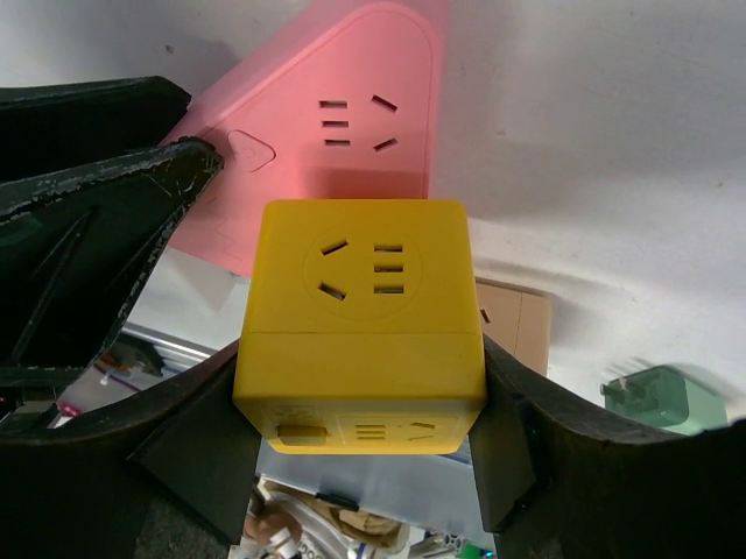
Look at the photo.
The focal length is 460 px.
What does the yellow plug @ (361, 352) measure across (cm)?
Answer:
About 5.6 cm
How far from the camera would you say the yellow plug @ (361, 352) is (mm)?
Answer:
About 105 mm
